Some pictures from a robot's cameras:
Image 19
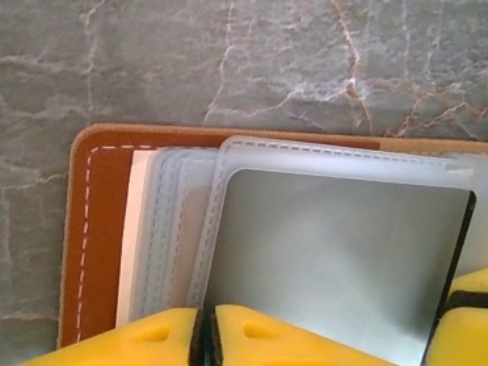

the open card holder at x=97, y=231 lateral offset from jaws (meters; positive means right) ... -0.018
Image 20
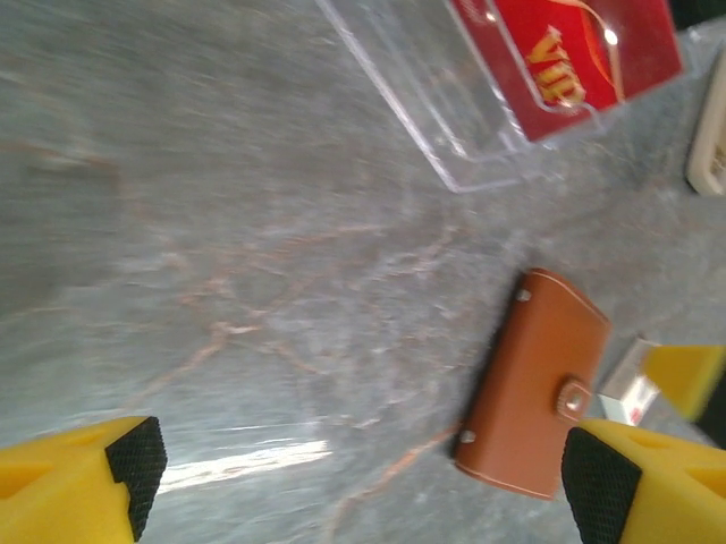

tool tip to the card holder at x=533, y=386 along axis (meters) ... 0.105
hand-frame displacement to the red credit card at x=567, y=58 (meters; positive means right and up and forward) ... 0.071, 0.072, 0.104
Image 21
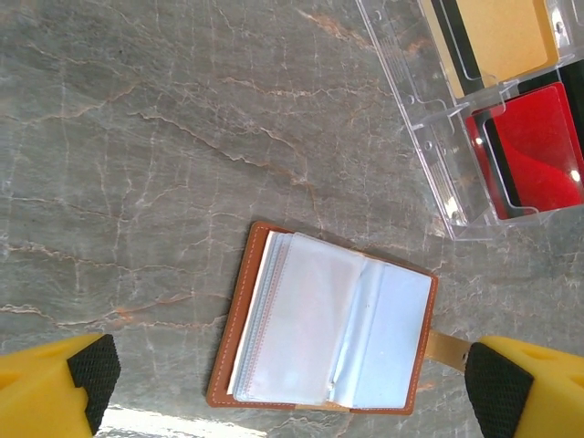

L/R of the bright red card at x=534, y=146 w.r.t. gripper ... right
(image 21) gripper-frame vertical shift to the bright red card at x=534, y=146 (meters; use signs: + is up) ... 0.011
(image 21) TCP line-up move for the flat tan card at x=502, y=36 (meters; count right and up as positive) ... 0.131, 0.078
